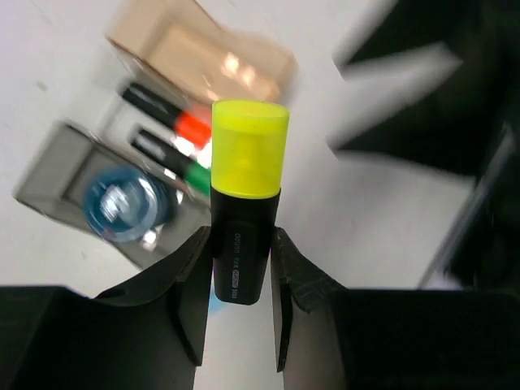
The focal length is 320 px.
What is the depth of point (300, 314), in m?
0.033
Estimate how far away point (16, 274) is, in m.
0.331
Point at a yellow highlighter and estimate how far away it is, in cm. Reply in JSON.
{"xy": [249, 129], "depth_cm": 10.4}
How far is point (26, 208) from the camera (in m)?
0.333
